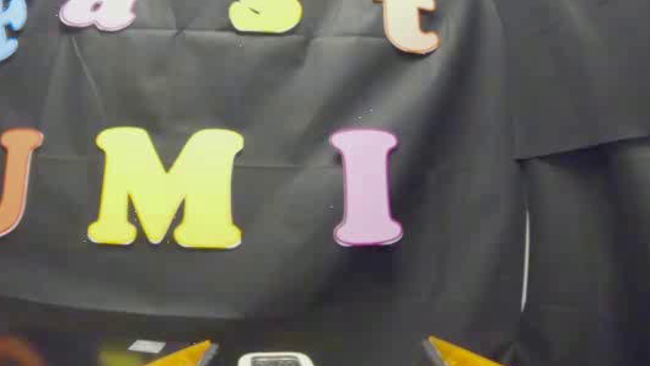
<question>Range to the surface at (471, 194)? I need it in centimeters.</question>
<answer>100.1 centimeters</answer>
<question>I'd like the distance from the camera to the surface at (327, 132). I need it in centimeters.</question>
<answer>97.4 centimeters</answer>
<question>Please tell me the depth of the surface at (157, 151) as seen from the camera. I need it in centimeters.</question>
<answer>87.8 centimeters</answer>
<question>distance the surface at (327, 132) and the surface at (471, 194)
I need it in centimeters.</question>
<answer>42.2 centimeters</answer>
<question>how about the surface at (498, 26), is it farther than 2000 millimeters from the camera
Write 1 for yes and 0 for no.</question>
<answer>0</answer>
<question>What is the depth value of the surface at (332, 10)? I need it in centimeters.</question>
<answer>104.1 centimeters</answer>
